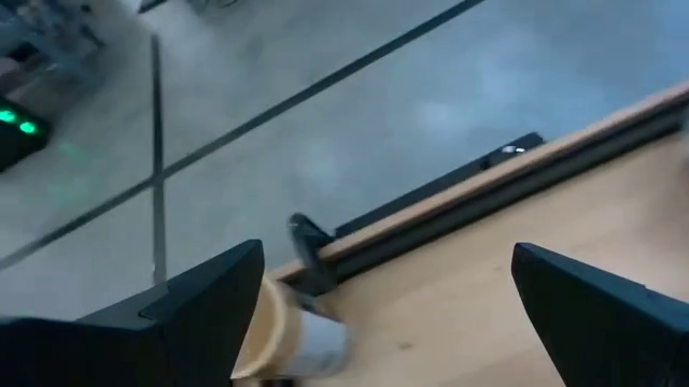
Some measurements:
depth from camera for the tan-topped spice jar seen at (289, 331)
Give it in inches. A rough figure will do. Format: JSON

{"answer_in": 8}

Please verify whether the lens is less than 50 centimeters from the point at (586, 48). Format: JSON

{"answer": false}

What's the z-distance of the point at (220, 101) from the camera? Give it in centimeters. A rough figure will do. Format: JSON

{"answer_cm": 187}

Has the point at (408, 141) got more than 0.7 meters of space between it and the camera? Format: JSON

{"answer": true}

